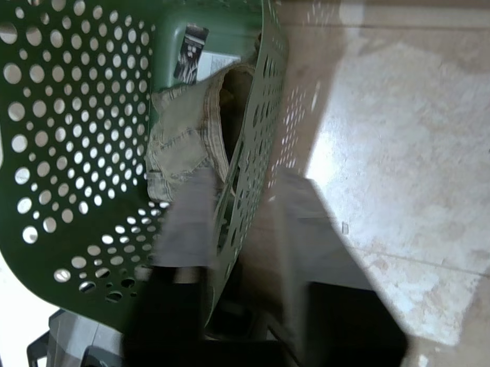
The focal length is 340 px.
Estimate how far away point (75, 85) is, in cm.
43.4
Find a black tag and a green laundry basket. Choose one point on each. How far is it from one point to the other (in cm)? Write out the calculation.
Black tag: at (195, 33), depth ≈ 53.4 cm
Green laundry basket: at (71, 58), depth ≈ 42.1 cm
Difference across the image ≈ 16.9 cm
Depth difference = 53.4 − 42.1 = 11.3 cm
Straight-line distance = √(difference across the image² + depth difference²) = √(16.9² + 11.3²) = 20.3 cm
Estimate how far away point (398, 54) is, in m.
0.482
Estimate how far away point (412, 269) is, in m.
0.553
